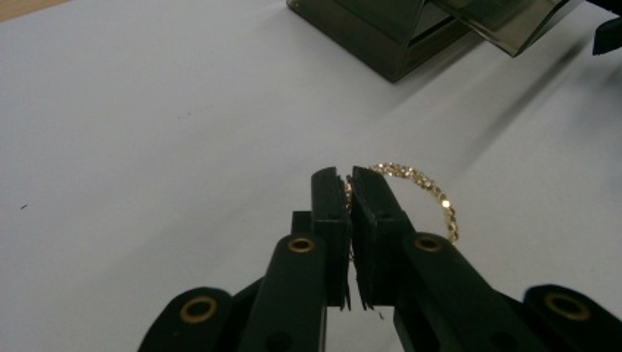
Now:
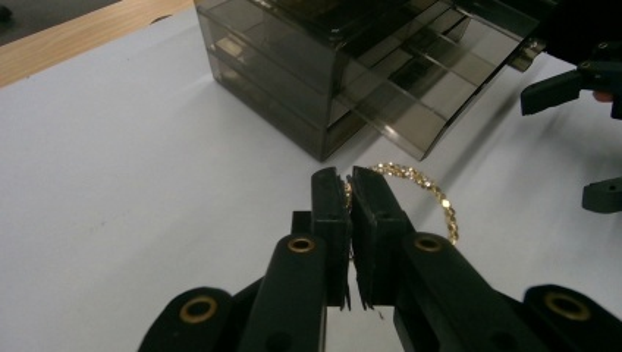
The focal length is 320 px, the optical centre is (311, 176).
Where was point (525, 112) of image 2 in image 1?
[596, 51]
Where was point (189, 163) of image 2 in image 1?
[266, 75]
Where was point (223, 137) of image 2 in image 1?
[297, 56]
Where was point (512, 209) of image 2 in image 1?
[579, 141]
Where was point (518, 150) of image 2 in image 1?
[583, 92]
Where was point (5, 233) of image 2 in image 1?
[100, 117]
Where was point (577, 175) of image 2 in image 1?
out of view
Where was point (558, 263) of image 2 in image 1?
out of view
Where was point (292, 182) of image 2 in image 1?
[365, 99]
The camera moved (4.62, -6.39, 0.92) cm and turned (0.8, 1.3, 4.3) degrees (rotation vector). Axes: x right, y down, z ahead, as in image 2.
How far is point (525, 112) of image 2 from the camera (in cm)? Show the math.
In image 1: (596, 51)
Lens distortion: small
With the camera's turn undone = (596, 51) rotated by (-0.8, -1.3, -4.3) degrees = (572, 38)
Shift in y = 38 - 112 = -74 px
Pixels from centre = 38 - 176 = -138 px
Depth = (focal length * move down - pixels from centre * move ahead) / shift = (320 * (-6.39) - (-138) * 0.92) / (-74) = (-2044.8 - (-126.96)) / (-74) = -1917.84 / (-74) = 25.9 cm
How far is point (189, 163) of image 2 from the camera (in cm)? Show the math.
In image 1: (266, 75)
Lens distortion: small
With the camera's turn undone = (266, 75) rotated by (-0.8, -1.3, -4.3) degrees = (251, 83)
Shift in y = 83 - 163 = -80 px
Pixels from centre = 83 - 176 = -93 px
Depth = (focal length * move down - pixels from centre * move ahead) / shift = (320 * (-6.39) - (-93) * 0.92) / (-80) = (-2044.8 - (-85.56)) / (-80) = -1959.24 / (-80) = 24.5 cm
